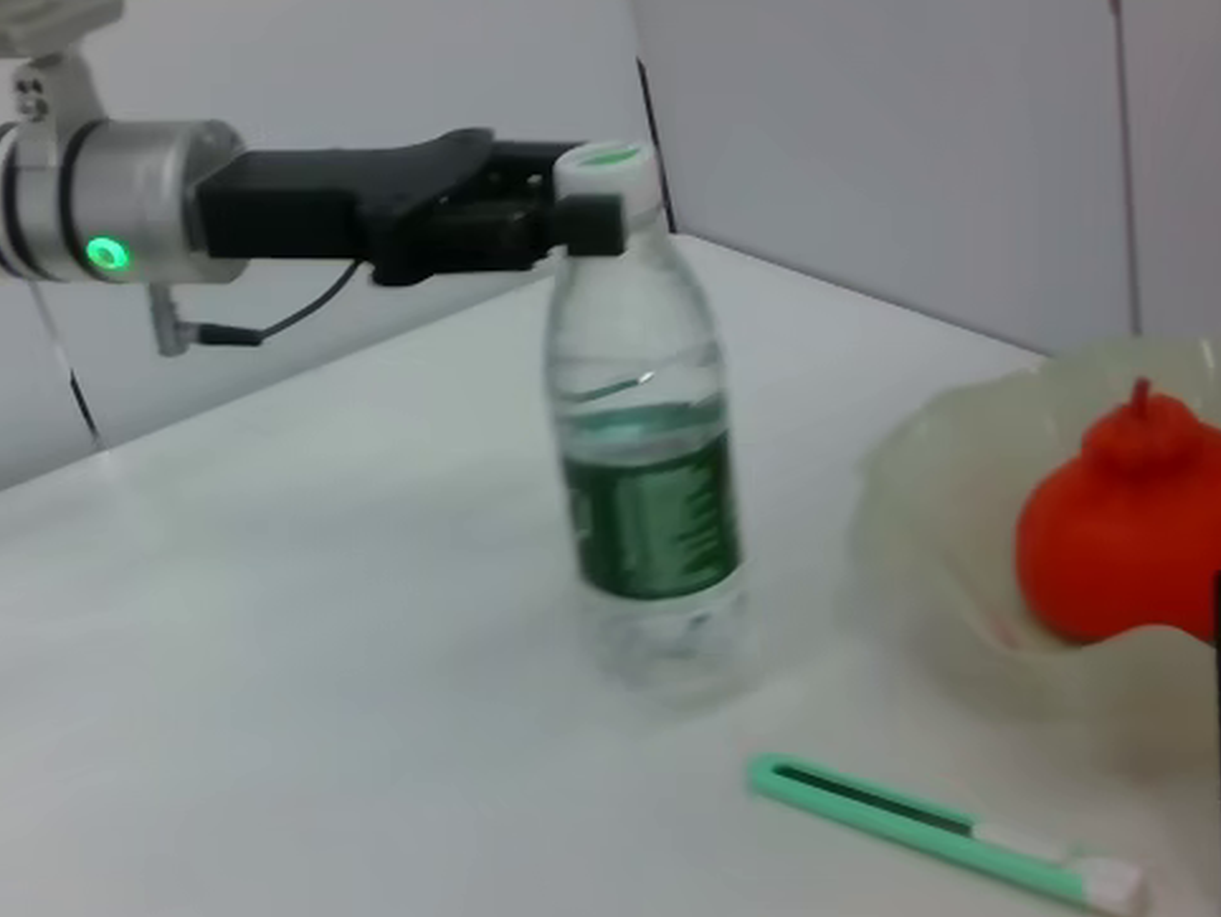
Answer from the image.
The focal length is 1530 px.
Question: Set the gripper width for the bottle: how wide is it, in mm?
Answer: 57 millimeters

